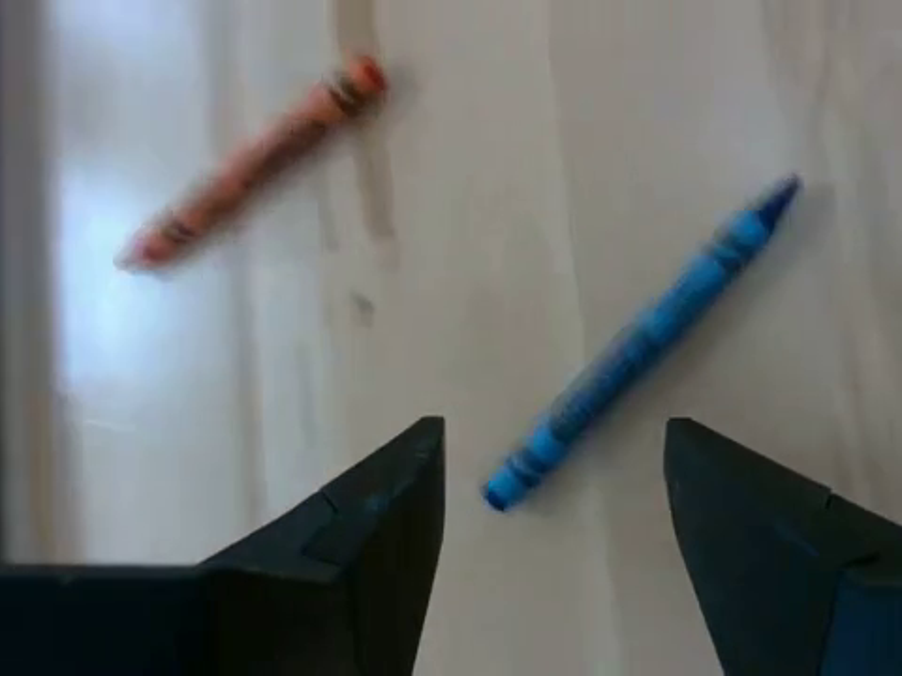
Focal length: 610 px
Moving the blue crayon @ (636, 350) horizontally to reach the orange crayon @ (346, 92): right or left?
left
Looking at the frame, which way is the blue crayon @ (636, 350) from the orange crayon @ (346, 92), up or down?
down
